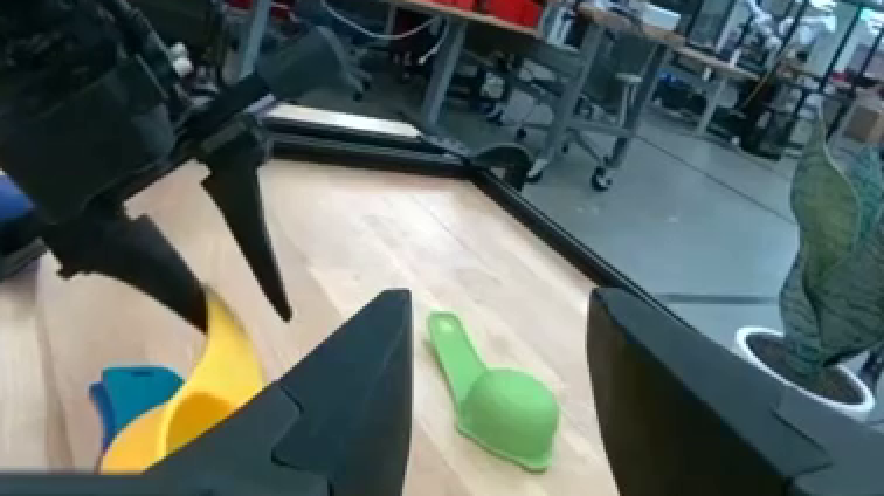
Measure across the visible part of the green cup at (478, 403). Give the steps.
Actual span ≈ 4.2 cm
Edge pixels: (459, 428), (503, 371)
Span in pixels = √((503 − 459)² + (428 − 371)²) = 72 px
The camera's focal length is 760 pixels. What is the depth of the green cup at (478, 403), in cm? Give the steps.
Depth = focal length × actual span / span in pixels = 760 × 4.2 / 72 = 44.3 cm
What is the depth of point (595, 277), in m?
0.735
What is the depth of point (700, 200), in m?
4.810
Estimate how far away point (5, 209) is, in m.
0.477
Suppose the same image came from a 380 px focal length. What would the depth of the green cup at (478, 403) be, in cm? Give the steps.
Depth = focal length × actual span / span in pixels = 380 × 4.2 / 72 = 22.2 cm
